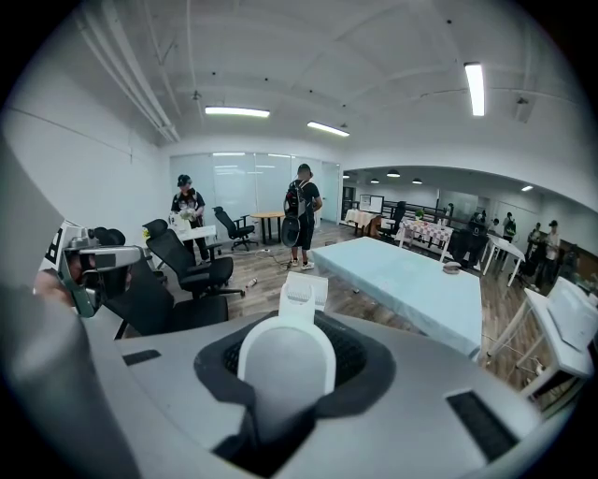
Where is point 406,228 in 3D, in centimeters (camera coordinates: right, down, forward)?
(218.4, -31.4, 244.8)

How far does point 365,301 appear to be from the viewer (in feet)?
5.130

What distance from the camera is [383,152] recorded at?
122.84 inches

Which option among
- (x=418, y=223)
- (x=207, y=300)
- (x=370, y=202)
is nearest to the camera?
(x=207, y=300)

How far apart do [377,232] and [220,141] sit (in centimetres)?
475.5

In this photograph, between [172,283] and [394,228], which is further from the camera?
[394,228]

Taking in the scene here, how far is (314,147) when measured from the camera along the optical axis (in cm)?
382.2

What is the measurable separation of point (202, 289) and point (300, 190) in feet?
5.367

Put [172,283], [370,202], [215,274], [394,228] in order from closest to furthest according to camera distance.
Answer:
[215,274], [172,283], [394,228], [370,202]

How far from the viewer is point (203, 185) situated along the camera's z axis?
2915 mm

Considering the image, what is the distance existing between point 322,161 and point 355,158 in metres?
1.072

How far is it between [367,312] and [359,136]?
4707mm

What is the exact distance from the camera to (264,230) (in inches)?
136.50

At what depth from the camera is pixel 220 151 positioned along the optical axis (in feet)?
9.284

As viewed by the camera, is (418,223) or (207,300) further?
(418,223)

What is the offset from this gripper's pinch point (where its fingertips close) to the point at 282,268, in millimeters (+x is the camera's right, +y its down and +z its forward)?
(-266, 347, 2238)

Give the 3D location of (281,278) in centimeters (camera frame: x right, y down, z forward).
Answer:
(-25.7, 50.9, 207.0)

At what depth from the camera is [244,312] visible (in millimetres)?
1427

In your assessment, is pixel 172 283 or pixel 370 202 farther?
pixel 370 202

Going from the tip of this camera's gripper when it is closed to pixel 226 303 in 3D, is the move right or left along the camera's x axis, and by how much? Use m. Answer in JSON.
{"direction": "left", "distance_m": 0.552}

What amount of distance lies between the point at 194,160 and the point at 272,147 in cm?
199.7

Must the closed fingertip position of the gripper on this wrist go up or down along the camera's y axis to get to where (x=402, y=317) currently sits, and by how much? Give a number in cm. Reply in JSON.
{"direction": "down", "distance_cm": 31.6}

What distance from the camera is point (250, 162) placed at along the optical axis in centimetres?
324.3

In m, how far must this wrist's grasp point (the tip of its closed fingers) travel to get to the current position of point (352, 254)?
1.094

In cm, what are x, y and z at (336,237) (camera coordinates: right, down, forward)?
(105.3, -19.6, 384.6)

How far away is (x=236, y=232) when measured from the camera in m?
3.046

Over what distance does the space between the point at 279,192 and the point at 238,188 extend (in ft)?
3.685
